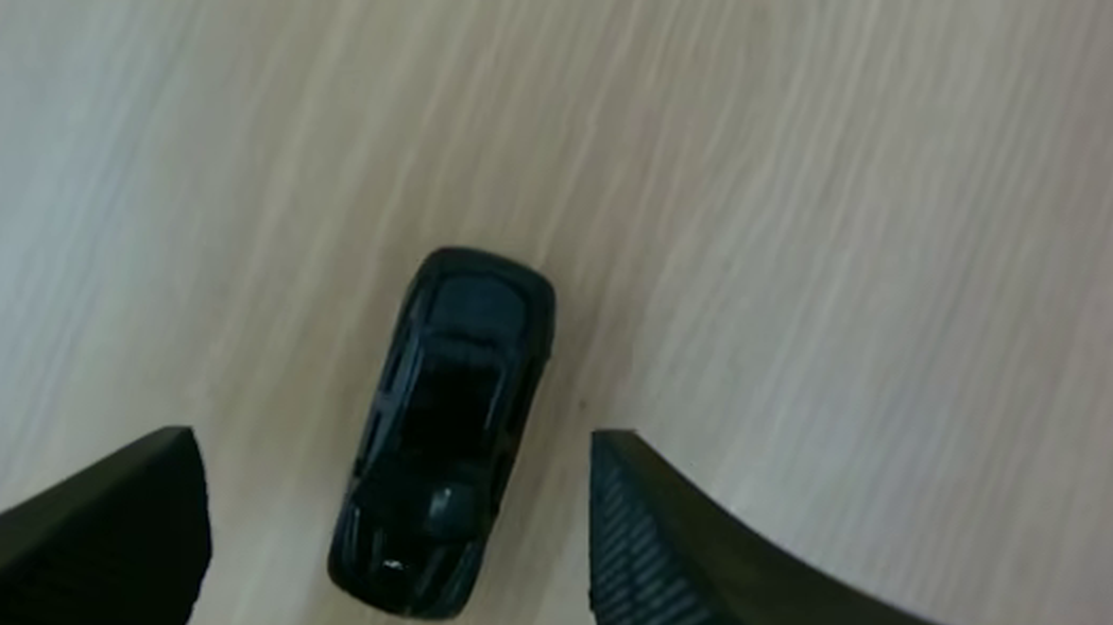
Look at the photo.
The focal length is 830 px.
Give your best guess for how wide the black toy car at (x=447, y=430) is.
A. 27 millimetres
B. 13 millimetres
A
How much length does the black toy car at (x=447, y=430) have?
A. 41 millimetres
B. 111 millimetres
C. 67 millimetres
C
